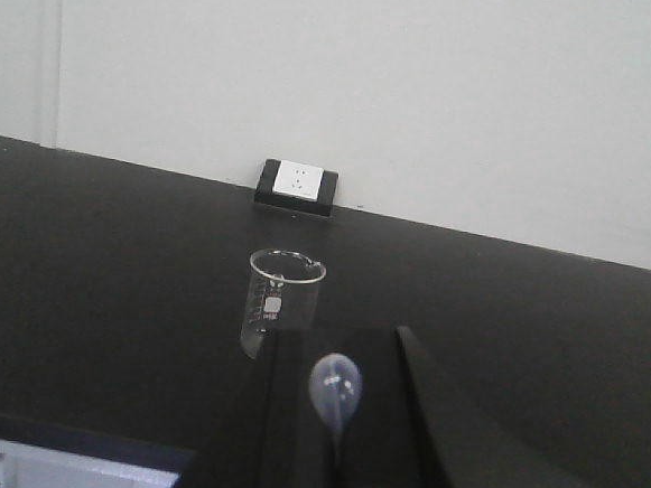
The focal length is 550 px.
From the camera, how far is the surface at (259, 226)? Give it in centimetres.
91.9 cm from the camera.
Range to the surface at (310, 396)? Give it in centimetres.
The depth is 9.2 cm.
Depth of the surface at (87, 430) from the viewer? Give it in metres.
The depth is 0.431 m.
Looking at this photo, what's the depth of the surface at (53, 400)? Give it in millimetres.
Looks like 453 mm.
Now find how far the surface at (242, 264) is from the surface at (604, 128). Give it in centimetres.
Close to 73.7 cm.
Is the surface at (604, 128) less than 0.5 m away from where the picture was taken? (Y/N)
N
